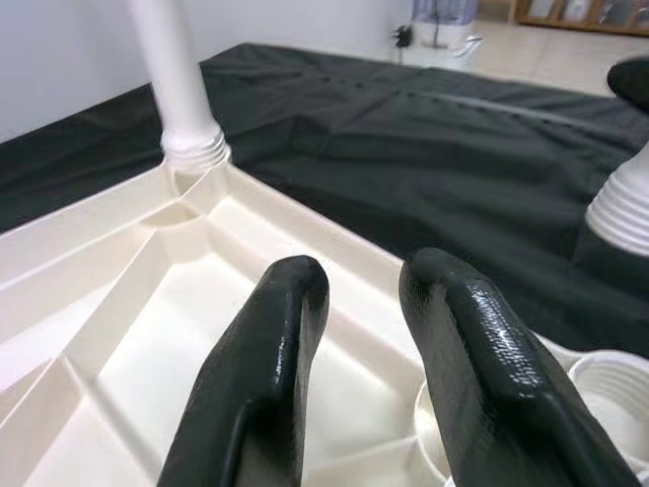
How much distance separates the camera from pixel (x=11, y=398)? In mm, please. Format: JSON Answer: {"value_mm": 199}
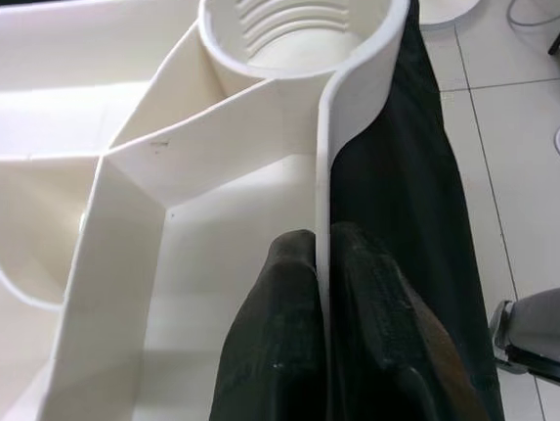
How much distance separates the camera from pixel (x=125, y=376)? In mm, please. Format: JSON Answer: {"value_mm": 119}
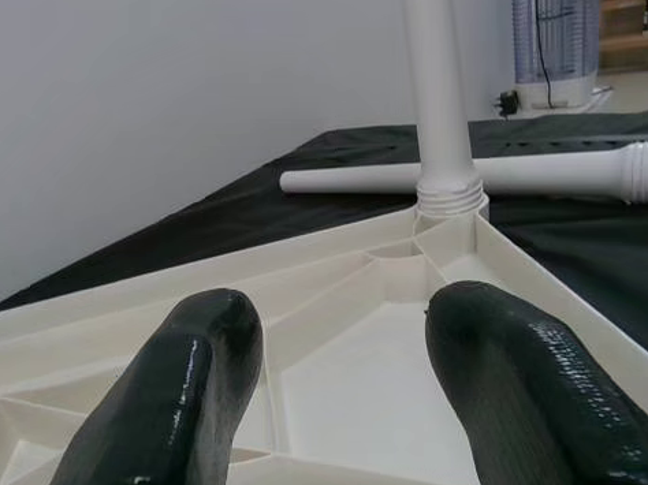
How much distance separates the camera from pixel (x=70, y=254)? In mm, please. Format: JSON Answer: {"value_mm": 582}
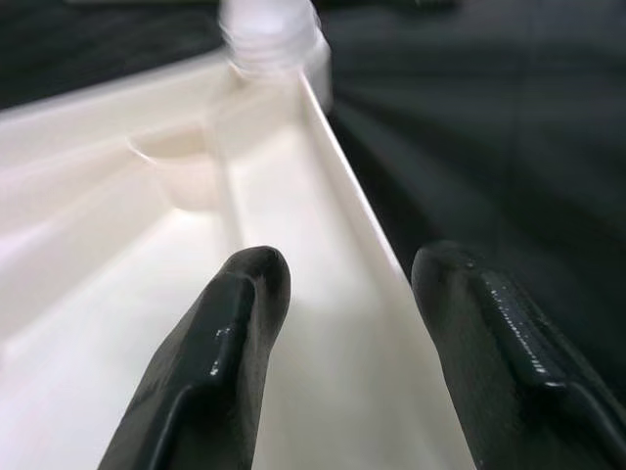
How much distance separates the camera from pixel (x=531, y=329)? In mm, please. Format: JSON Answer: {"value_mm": 62}
